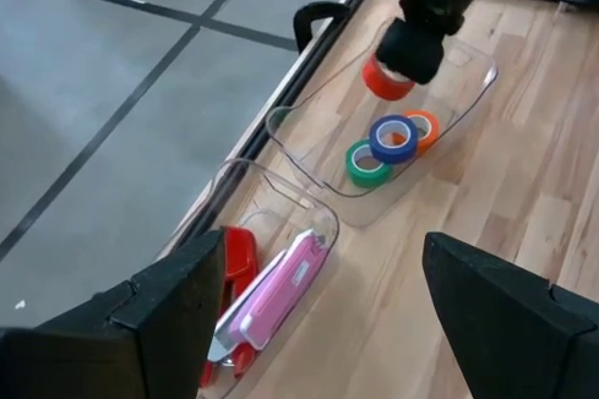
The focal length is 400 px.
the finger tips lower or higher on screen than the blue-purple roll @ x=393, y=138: lower
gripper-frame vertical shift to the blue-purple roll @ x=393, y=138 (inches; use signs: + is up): -2.4
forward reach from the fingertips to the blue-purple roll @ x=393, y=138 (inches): 16.2
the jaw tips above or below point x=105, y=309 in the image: above
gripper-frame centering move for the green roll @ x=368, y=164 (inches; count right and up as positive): [+3.6, -3.7]
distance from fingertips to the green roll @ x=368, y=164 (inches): 16.9
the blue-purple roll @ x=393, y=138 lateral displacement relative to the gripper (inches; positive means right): +4.9
